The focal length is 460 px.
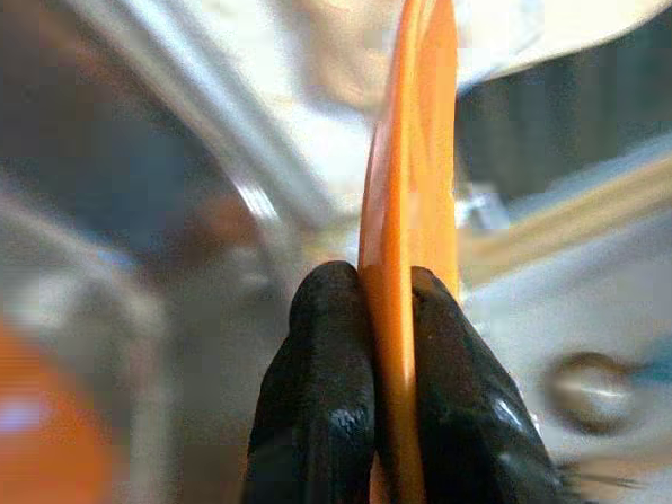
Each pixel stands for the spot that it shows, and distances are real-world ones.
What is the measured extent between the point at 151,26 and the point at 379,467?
13.29 inches

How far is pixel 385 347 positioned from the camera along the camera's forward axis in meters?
0.067

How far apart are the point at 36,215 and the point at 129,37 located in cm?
14.9

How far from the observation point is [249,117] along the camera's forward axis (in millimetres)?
403

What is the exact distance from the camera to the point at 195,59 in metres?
0.347

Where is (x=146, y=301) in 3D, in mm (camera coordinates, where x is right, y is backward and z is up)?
(-168, -402, -44)

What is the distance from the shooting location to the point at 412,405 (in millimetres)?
63

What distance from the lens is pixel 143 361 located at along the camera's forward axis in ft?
1.255

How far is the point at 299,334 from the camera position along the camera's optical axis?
0.069 m

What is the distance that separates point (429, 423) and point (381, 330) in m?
0.015

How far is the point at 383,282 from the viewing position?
0.071 metres

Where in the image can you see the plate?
(412, 203)

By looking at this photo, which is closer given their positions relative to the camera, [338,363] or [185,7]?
[338,363]

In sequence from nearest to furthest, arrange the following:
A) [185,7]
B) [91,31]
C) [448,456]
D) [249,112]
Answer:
[448,456], [91,31], [185,7], [249,112]

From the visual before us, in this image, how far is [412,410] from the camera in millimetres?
62

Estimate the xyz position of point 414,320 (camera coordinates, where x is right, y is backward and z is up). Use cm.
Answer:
(1.2, -7.1, -1.1)

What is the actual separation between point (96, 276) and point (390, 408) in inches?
14.64

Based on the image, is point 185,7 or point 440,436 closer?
point 440,436
